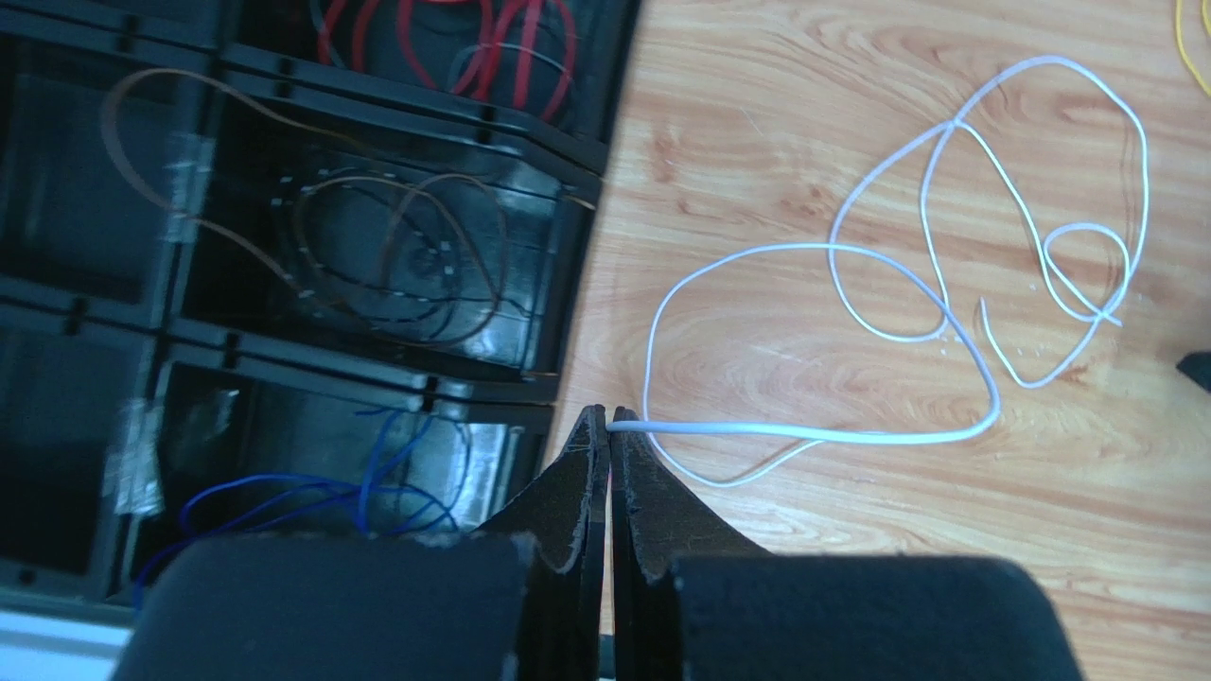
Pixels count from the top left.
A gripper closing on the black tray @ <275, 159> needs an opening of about 12 centimetres.
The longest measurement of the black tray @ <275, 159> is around 17 centimetres.
